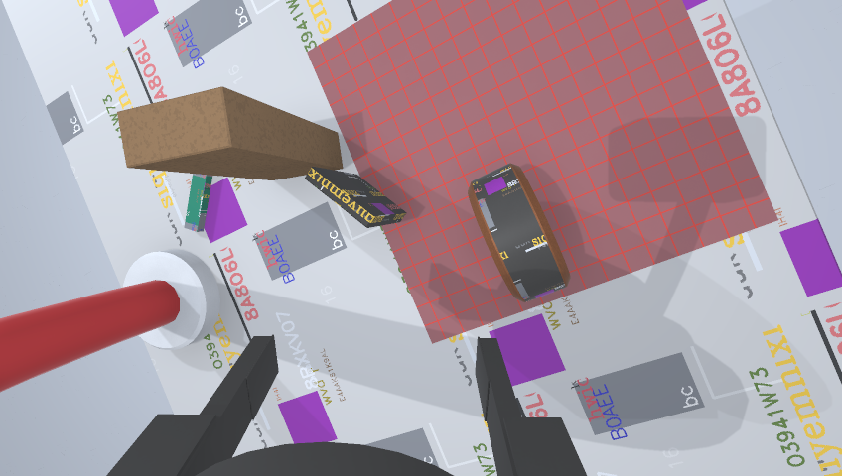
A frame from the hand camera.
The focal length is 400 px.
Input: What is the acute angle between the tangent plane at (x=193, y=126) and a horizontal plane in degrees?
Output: 0
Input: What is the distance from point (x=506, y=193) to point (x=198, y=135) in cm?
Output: 16.3
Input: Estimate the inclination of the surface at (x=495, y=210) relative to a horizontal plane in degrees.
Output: 27
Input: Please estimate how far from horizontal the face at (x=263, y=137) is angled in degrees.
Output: 90
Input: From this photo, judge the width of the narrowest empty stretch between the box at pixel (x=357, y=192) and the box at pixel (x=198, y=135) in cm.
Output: 1.2
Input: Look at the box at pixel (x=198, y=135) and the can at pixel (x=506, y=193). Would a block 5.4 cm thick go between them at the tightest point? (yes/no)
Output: Yes
